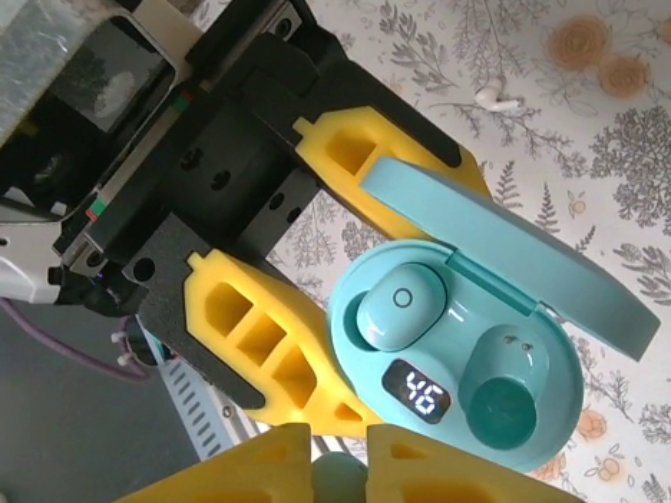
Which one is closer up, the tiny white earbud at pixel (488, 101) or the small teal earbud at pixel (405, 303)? Looks like the small teal earbud.
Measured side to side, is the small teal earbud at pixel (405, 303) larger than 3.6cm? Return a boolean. false
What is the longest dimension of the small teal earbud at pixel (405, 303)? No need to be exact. Roughly 2cm.
